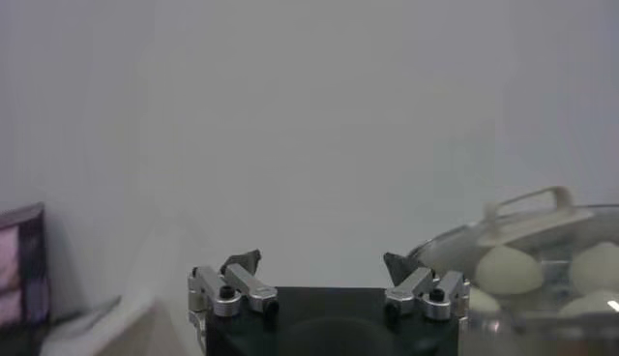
What's nearer the camera in this picture, point (x=550, y=58) or point (x=451, y=255)?

point (x=451, y=255)

What's the range from the camera to point (x=160, y=75), in mm?

671mm

How far off is point (x=391, y=179) from whoever took this picture, in mm?

650mm

